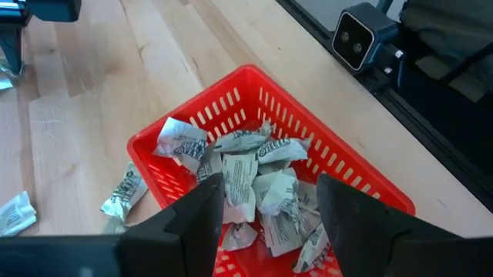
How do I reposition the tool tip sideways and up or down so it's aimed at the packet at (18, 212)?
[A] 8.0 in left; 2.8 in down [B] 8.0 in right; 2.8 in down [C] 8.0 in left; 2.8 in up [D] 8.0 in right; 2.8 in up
A
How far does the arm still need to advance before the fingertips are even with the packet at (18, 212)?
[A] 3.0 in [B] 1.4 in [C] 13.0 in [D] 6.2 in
A
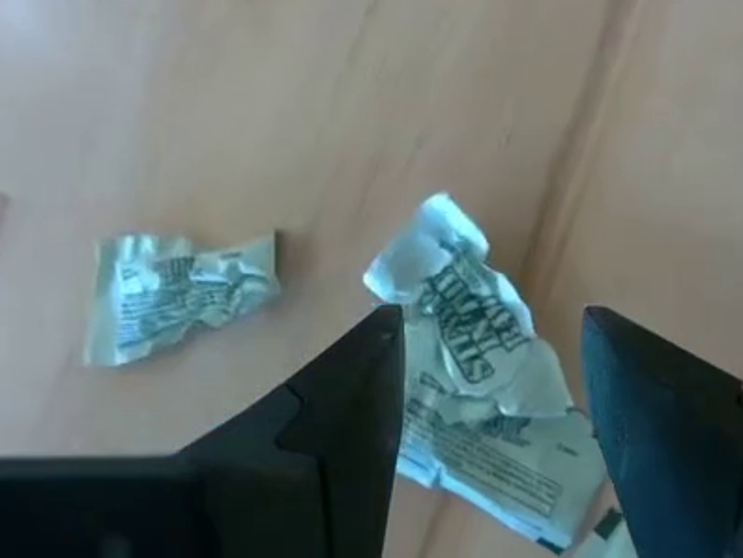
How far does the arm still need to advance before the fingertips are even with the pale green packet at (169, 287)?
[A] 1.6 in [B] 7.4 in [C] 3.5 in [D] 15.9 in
A
